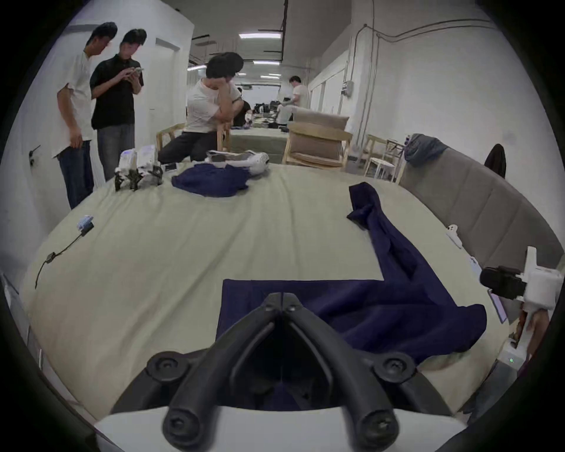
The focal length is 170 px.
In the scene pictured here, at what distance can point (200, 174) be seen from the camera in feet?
1.84

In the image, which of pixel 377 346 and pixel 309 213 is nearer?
pixel 377 346

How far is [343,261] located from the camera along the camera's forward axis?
1.175 ft

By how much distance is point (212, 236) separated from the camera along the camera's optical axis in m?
0.38

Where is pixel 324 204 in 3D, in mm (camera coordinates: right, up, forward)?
(144, 75, 563)

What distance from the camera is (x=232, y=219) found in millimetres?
438

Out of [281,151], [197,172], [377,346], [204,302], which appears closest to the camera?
[377,346]

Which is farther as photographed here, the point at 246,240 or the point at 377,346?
the point at 246,240

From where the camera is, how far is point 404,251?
34.0cm

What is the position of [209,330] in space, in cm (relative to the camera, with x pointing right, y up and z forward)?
(-11.2, -16.1, 21.0)

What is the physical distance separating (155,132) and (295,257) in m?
3.04

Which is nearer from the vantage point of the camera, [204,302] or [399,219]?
[204,302]

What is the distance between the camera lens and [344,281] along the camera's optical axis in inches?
11.43

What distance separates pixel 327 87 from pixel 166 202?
619.5 centimetres

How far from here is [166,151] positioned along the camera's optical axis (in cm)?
89.4

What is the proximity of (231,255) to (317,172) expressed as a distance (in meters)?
0.69

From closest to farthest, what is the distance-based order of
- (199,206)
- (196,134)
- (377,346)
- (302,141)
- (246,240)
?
(377,346), (246,240), (199,206), (196,134), (302,141)

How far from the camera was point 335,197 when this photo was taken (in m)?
0.62

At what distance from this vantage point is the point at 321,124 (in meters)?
1.04

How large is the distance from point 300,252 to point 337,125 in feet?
3.55

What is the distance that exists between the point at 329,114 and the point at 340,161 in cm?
42.7

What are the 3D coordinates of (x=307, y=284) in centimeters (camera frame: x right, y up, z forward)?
(4.4, -10.3, 28.6)

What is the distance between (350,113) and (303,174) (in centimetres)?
343.0
